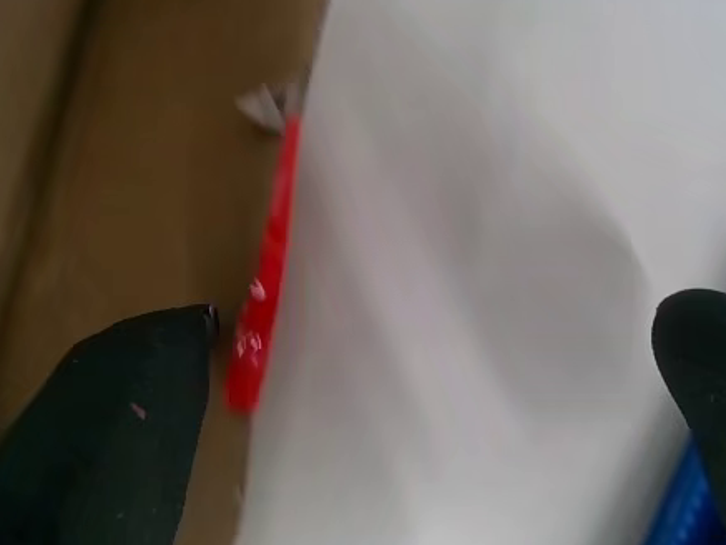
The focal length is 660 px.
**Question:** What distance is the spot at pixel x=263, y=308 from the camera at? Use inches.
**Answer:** 3.9 inches

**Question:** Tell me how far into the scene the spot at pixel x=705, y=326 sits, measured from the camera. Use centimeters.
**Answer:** 8.5 centimeters

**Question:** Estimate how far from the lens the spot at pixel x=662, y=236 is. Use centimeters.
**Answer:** 12.5 centimeters

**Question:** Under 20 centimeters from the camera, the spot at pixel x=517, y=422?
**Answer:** yep

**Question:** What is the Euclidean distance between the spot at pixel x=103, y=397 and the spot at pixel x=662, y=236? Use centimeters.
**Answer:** 10.4 centimeters

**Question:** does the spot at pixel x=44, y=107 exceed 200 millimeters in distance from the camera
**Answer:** nope

